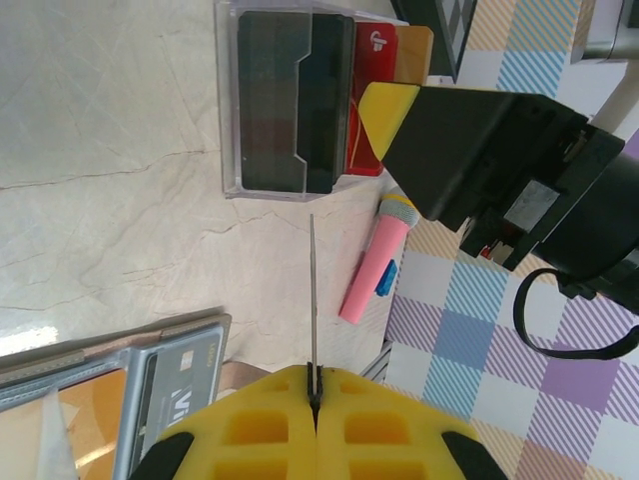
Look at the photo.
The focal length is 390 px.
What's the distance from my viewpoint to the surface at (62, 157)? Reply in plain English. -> 149 millimeters, roughly.
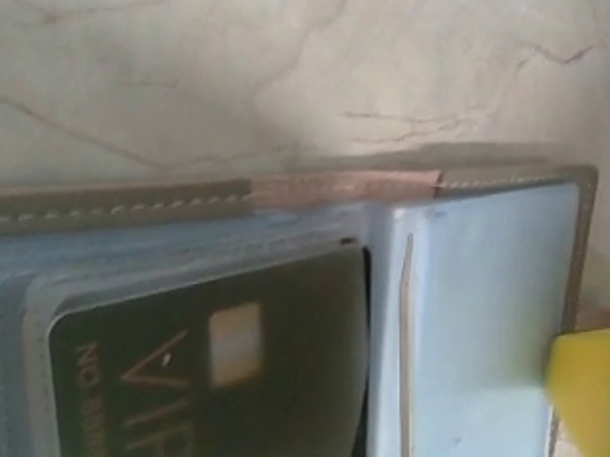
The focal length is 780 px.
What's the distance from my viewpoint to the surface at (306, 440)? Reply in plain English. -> 126 millimeters, roughly.
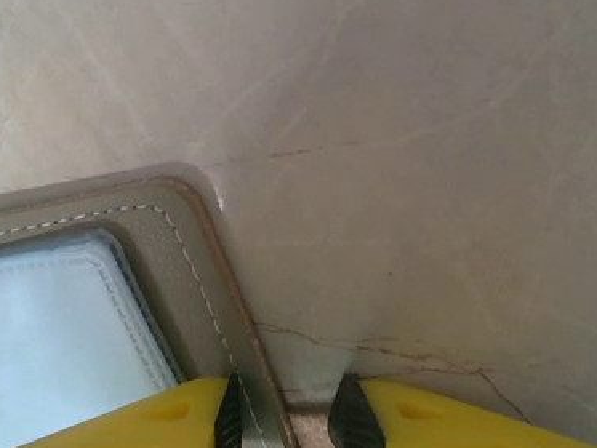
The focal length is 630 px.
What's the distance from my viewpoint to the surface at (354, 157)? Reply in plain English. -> 74 millimeters, roughly.
